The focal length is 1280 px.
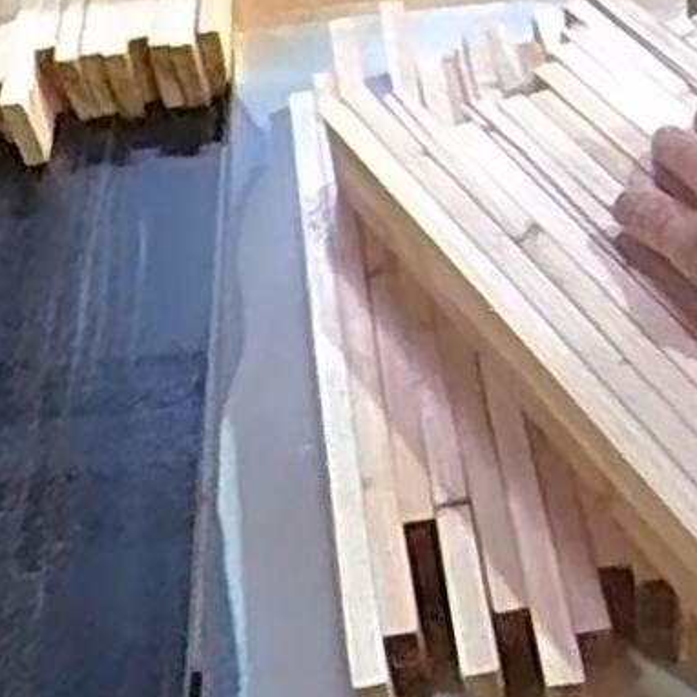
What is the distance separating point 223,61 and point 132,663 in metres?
0.521

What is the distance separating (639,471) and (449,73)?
440 millimetres

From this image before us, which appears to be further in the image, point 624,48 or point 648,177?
point 624,48

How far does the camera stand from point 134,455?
827 mm

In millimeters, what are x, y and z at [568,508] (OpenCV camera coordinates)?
(116, 84, 667)

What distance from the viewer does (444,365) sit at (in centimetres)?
75.1

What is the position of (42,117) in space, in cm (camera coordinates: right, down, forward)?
(-23.9, -18.0, 104.8)

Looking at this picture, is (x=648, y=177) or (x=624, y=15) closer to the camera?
(x=648, y=177)

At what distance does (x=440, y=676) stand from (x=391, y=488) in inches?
4.12

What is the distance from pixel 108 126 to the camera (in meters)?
1.072

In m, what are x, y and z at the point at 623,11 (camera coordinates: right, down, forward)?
(0.186, -0.227, 0.877)

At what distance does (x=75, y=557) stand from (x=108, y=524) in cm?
2.9

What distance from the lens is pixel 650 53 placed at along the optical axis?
0.829 meters

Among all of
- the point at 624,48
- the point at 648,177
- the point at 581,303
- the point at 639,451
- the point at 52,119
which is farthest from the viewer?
the point at 52,119

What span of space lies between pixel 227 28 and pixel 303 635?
604mm

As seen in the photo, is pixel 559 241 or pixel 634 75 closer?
pixel 559 241

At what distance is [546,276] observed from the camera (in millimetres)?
700

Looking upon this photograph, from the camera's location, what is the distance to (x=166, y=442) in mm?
830

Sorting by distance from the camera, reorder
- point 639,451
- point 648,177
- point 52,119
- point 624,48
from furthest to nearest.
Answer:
point 52,119 > point 624,48 > point 648,177 > point 639,451

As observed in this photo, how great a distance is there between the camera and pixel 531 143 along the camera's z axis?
30.90 inches

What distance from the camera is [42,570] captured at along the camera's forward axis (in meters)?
0.776

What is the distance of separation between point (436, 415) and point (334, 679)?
0.523 feet

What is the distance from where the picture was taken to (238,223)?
3.128 ft
